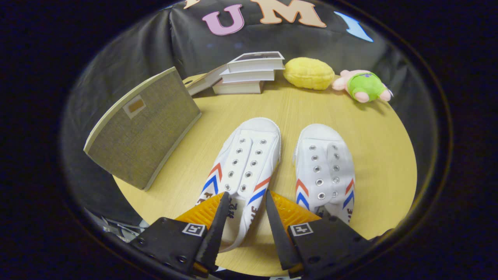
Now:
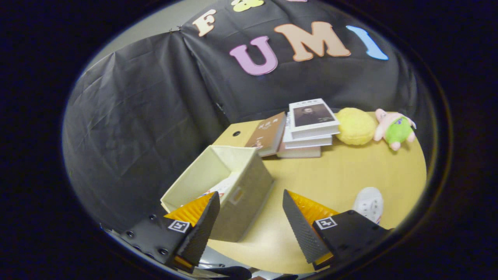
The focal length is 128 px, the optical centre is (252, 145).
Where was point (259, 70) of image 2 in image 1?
[225, 30]
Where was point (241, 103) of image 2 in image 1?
[201, 59]
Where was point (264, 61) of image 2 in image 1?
[232, 23]
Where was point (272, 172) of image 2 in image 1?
[202, 105]
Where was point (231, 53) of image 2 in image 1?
[203, 18]
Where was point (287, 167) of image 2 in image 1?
[220, 101]
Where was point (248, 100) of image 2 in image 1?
[208, 57]
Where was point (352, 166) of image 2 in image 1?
[299, 103]
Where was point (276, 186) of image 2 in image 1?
[201, 118]
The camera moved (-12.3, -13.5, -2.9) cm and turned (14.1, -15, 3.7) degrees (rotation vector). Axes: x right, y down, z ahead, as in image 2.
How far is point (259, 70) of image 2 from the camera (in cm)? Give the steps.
In image 1: (225, 30)
Lens distortion: too large to triangulate
Depth ≈ 70.9 cm
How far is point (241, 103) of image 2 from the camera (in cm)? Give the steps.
In image 1: (201, 59)
Lens distortion: too large to triangulate
Depth ≈ 96.0 cm
